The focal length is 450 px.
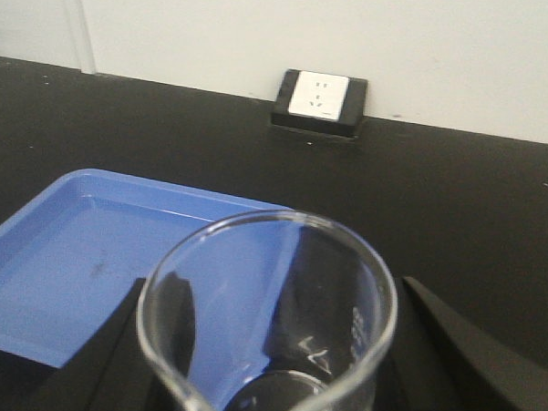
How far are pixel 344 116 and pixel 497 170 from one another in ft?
0.799

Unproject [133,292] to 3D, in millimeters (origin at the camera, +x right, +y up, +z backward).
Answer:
(-32, -20, -106)

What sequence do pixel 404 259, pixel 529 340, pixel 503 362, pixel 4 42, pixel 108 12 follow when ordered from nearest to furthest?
pixel 503 362 → pixel 529 340 → pixel 404 259 → pixel 108 12 → pixel 4 42

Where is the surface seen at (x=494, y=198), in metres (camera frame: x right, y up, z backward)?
(0.297, 0.010, -0.613)

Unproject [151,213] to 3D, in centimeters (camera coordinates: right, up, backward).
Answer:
(-15.4, -1.0, -57.0)

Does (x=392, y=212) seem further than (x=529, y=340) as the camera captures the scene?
Yes

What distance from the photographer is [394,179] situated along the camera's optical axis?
2.115 feet

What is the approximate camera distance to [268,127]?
0.762 meters

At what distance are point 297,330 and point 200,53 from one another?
2.615 ft

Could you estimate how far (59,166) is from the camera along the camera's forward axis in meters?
0.661

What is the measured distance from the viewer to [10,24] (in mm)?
950

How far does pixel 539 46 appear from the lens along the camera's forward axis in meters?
0.659

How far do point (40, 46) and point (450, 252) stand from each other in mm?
910

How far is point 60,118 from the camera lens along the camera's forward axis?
78.2cm

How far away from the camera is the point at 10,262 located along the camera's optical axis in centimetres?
50.2

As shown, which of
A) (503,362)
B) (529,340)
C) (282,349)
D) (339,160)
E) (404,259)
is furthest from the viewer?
(339,160)

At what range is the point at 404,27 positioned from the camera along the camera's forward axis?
70.3cm

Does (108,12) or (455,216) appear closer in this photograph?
(455,216)

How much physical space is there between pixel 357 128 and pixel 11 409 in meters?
0.592

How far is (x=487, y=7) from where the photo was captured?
651mm

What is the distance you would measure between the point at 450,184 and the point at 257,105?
371 millimetres

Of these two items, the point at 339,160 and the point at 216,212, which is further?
the point at 339,160

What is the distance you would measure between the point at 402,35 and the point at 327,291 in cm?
68.6
